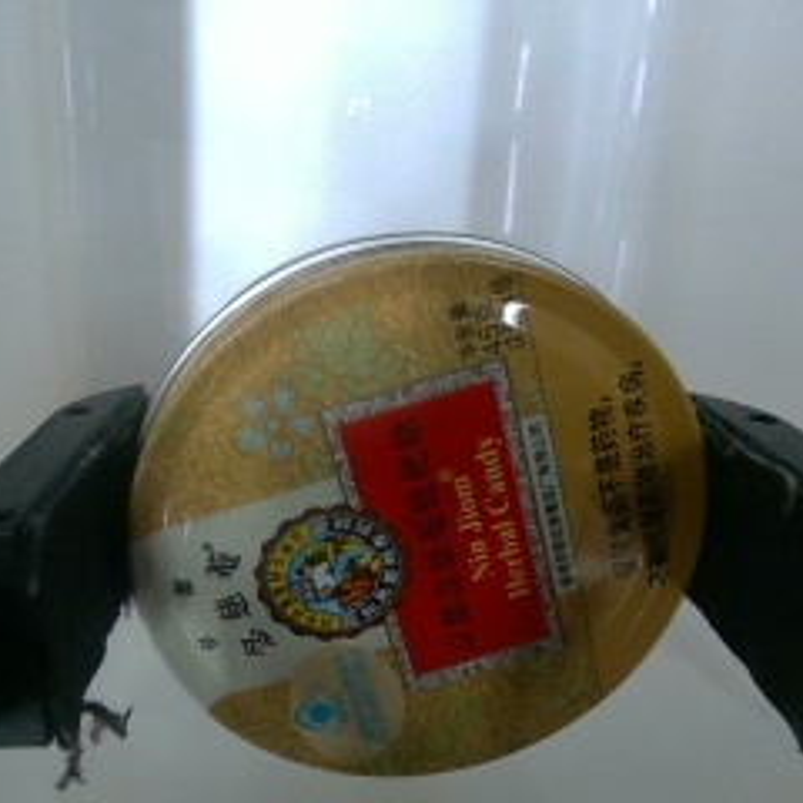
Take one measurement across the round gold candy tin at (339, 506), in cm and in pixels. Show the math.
Actual span ≈ 6.7 cm
Opposite edges: (135, 506), (700, 506)
Span in the image = 700 − 135 = 565 px
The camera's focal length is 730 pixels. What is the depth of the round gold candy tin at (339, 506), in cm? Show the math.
Depth = focal length × actual span ÷ span in the image = 730 × 6.7 ÷ 565 = 8.7 cm
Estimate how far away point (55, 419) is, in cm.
8.9
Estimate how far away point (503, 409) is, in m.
0.081
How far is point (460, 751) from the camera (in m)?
0.091
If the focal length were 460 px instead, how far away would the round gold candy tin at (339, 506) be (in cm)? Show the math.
Depth = focal length × actual span ÷ span in the image = 460 × 6.7 ÷ 565 = 5.5 cm
